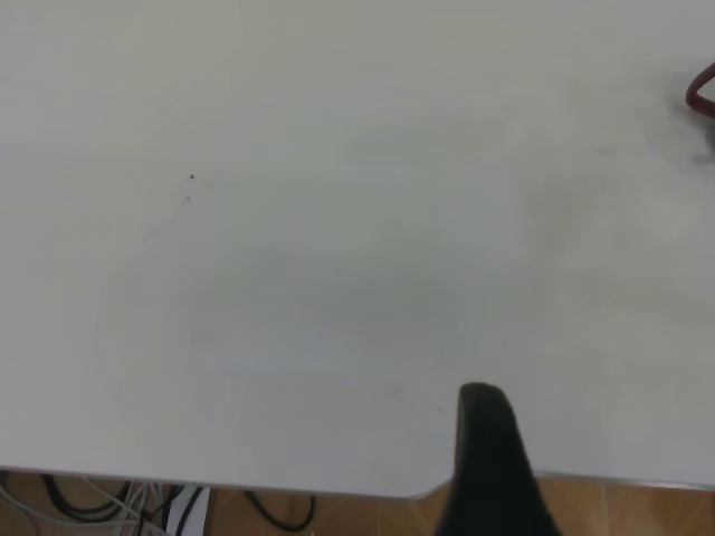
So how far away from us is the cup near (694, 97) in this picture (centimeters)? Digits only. 59.4
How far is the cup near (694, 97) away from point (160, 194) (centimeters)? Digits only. 45.9
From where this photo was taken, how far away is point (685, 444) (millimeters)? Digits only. 480
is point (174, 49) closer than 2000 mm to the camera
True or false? true
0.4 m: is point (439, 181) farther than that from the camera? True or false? true
